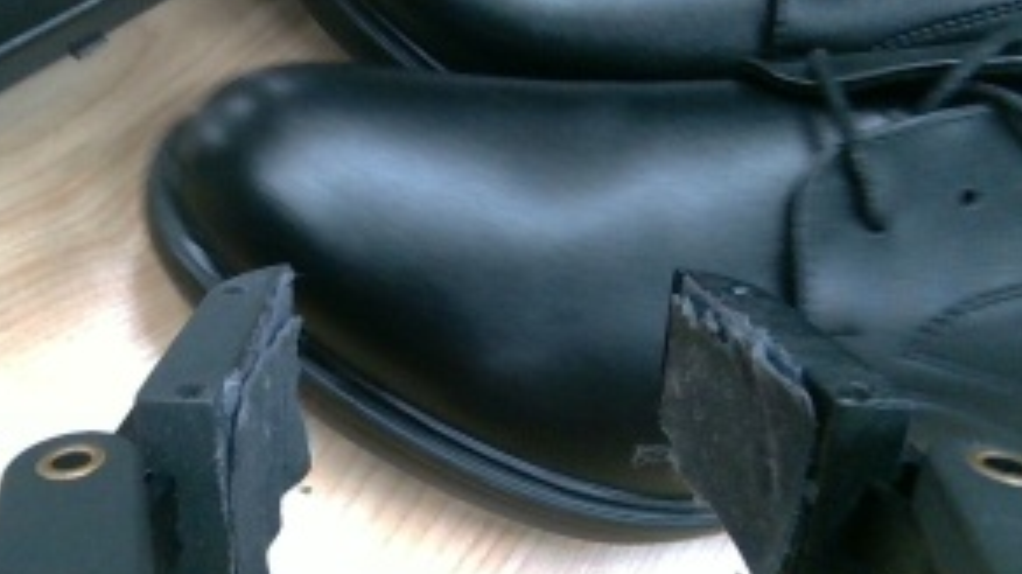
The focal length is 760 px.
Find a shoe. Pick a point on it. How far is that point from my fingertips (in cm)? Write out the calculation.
Where the fingertips would meet: at (474, 328), depth: about 11.2 cm
Shoe: at (484, 211), depth: about 16.0 cm
Ahead = object depth - fingertip depth = 16.0 - 11.2 = 4.8 cm
Right of the fingertips: about 0.7 cm
Down from the fingertips: about -2.4 cm
Total distance = sqrt(ahead^2 + right^2 + down^2) = sqrt(4.8^2 + 0.7^2 + (-2.4)^2) = 5.4 cm
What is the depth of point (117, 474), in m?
0.068
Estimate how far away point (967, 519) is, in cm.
6.0
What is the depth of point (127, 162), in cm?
19.5
